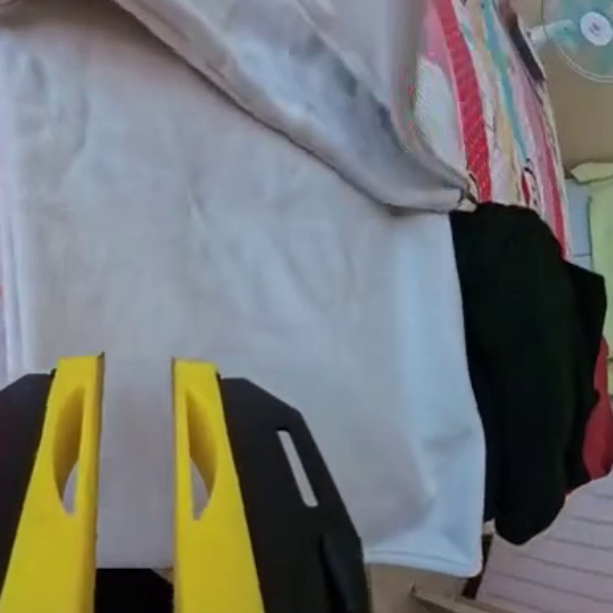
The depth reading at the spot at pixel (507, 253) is 0.430 metres.
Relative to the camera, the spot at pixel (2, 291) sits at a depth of 0.150 metres.
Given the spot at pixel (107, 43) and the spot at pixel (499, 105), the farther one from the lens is the spot at pixel (499, 105).
